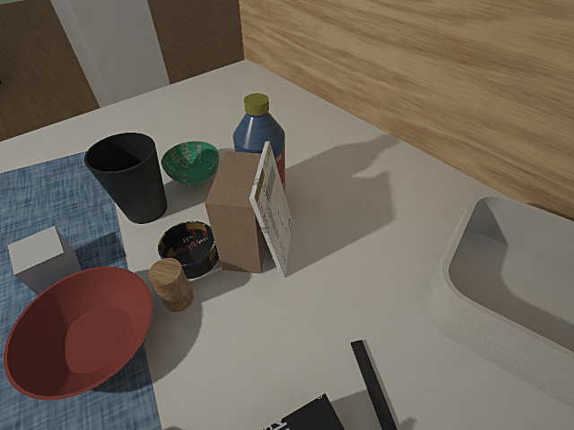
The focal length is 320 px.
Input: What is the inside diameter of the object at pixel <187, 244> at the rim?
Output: 2.7 inches
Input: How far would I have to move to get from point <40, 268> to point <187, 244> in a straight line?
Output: 6.5 inches
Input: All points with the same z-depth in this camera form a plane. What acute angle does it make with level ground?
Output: 42 deg
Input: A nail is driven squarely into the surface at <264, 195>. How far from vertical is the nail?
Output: 78 deg
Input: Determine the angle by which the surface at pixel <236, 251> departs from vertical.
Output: 0 deg
